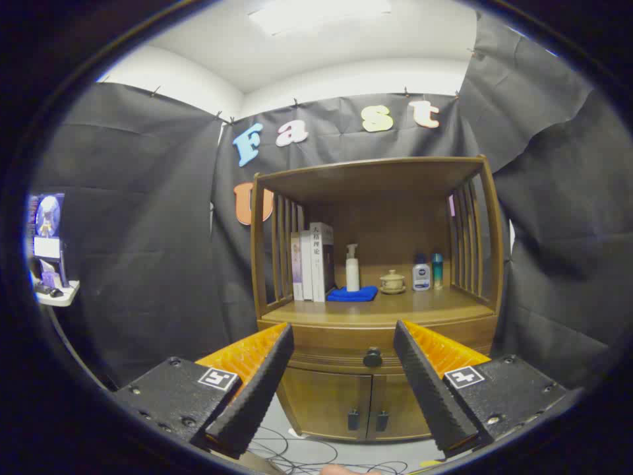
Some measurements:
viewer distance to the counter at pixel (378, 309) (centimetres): 49
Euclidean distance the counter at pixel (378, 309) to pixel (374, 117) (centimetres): 127
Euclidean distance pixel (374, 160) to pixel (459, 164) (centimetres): 20
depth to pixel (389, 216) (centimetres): 72
